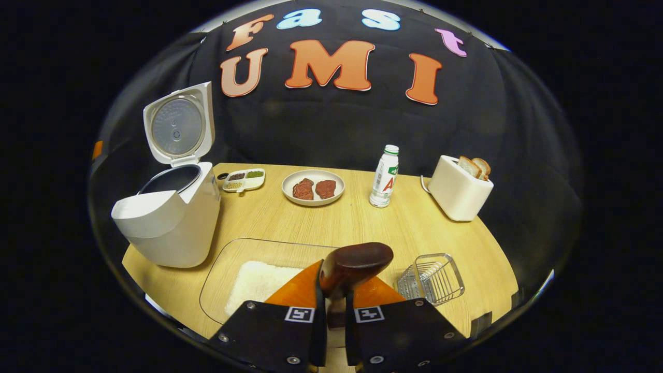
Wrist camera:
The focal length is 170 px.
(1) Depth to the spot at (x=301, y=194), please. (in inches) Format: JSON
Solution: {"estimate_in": 19.9}
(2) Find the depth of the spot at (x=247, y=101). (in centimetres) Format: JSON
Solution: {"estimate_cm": 60.5}
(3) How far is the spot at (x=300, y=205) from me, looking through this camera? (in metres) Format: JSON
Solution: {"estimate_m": 0.473}
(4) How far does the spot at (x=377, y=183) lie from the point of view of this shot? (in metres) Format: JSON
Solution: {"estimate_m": 0.444}
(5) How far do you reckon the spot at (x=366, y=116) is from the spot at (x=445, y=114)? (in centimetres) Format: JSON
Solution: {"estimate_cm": 38.1}
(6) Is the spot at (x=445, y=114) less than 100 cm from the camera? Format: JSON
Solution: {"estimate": true}
